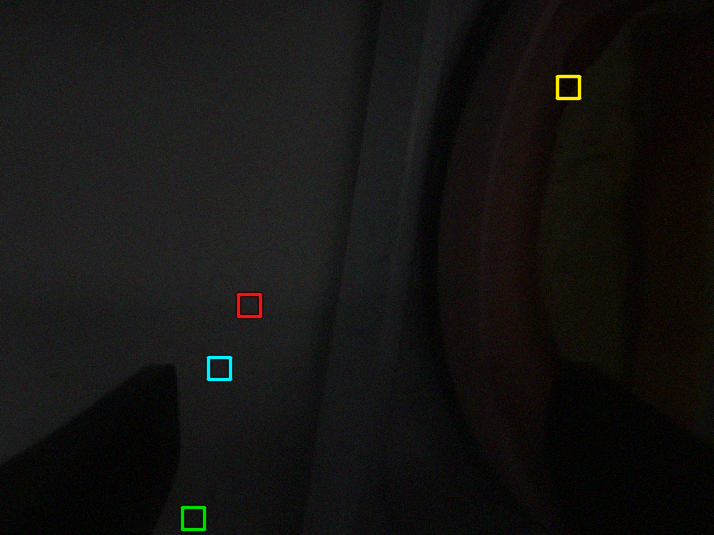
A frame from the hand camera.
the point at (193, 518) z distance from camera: 20.8 cm.
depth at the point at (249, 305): 20.9 cm.
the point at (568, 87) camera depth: 17.8 cm.
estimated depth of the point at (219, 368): 20.6 cm.
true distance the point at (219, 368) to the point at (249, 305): 2.3 cm.
